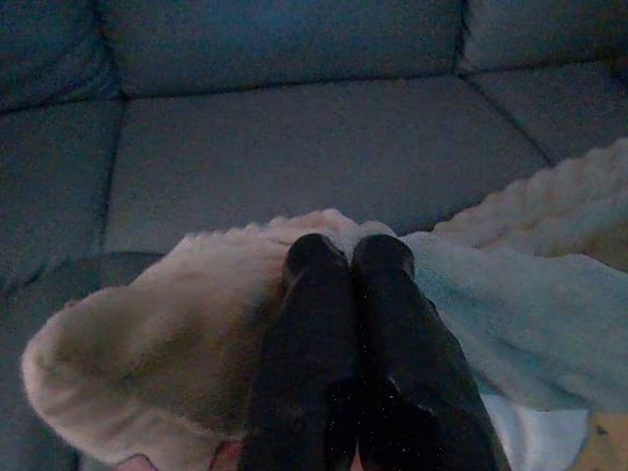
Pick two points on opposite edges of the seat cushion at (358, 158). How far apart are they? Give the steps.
Physical size ≈ 49.4 cm
Opposite edges: (114, 177), (531, 146)
Size in pixels = √((531 - 114)² + (177 - 146)²) = 418 px
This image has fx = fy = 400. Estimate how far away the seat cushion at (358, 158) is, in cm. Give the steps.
Depth = focal length × physical size / size in pixels = 400 × 49.4 / 418 = 47.3 cm
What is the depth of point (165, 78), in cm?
53.2
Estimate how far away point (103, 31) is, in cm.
50.3
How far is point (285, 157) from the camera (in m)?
0.454
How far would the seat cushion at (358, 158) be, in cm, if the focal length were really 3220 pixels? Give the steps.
Depth = focal length × physical size / size in pixels = 3220 × 49.4 / 418 = 380.5 cm
